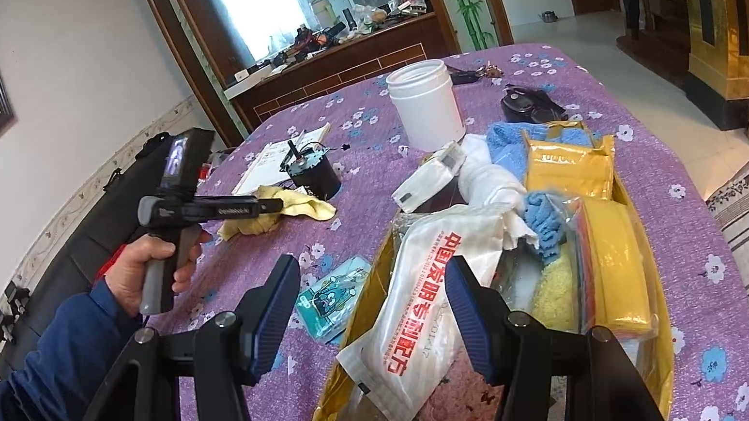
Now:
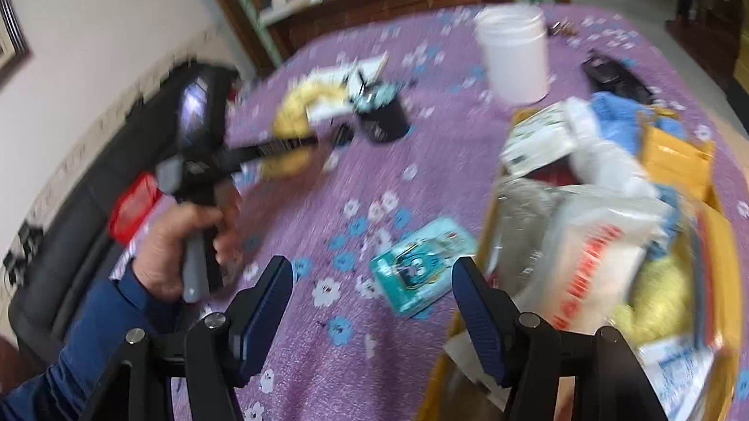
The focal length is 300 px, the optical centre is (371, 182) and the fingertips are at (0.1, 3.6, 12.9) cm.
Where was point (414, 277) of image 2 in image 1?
[327, 307]
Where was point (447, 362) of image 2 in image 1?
[340, 370]
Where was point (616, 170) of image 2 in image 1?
[484, 188]
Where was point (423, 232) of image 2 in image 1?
[338, 271]
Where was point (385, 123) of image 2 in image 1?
[316, 184]
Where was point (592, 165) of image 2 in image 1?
[470, 189]
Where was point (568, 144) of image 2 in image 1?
[445, 175]
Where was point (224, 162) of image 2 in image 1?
[189, 214]
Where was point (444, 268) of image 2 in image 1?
[349, 297]
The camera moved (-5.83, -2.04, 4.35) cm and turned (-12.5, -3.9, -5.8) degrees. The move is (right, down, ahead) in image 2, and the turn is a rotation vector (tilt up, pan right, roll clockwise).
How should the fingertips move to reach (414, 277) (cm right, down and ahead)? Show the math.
Match in image 1: (327, 307)
Lens distortion: too large to triangulate
Estimated depth ≈ 20.5 cm
Right of the camera ≈ 3.1 cm
Down from the camera ≈ 6.7 cm
Offset = (right, down, depth) - fingertips = (3.1, 6.7, 20.5) - (0.1, 3.6, 12.9) = (3.0, 3.1, 7.6) cm
Would the fingertips close on that exact spot? no
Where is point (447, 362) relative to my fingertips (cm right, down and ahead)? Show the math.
Match in image 1: (340, 370)
Lens distortion: too large to triangulate
Estimated depth ≈ 13.8 cm
Right of the camera ≈ 4.1 cm
Down from the camera ≈ 9.8 cm
Offset = (right, down, depth) - fingertips = (4.1, 9.8, 13.8) - (0.1, 3.6, 12.9) = (4.0, 6.2, 0.9) cm
Would the fingertips close on that exact spot? no
